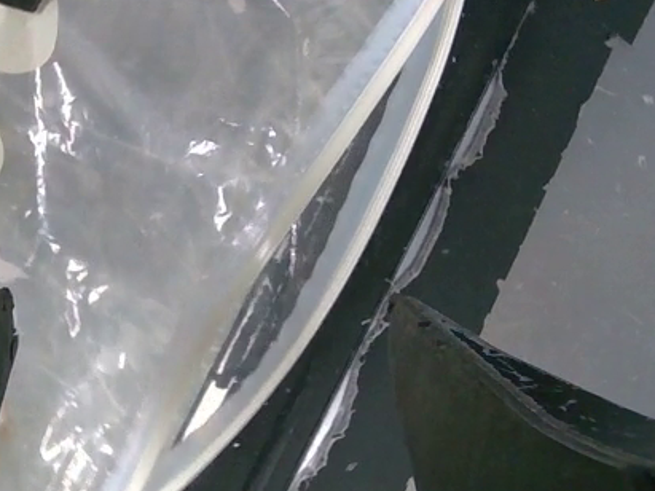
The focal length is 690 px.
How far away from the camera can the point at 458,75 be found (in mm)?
373

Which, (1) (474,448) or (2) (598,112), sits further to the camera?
(2) (598,112)

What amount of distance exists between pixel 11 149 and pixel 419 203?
227 millimetres

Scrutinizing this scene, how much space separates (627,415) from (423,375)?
0.04 m

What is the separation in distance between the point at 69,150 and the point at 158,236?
0.121 feet

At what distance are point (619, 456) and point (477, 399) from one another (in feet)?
0.10

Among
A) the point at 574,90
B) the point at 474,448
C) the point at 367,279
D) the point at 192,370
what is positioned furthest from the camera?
the point at 574,90

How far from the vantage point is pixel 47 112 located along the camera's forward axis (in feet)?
0.62

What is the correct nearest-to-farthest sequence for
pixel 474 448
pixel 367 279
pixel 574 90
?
pixel 474 448
pixel 367 279
pixel 574 90

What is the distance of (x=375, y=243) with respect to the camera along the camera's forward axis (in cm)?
36.3

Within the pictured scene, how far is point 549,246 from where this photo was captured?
387 millimetres

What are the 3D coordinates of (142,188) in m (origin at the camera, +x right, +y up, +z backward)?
(-0.055, 0.017, -0.197)

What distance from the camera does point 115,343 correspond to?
195mm

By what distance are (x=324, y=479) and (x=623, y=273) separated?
0.20 m

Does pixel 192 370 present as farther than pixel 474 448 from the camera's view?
Yes

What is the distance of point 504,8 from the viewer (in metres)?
0.38

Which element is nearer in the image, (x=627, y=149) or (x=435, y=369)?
(x=435, y=369)

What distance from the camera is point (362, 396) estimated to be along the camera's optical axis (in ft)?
1.19

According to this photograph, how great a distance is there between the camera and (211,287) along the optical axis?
0.630ft

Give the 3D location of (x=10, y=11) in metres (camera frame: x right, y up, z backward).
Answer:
(-0.087, 0.064, -0.177)

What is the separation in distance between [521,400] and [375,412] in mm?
279

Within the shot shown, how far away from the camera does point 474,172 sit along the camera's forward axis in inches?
14.75

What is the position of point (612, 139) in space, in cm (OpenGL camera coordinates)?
(15.2, 5.8, -39.4)
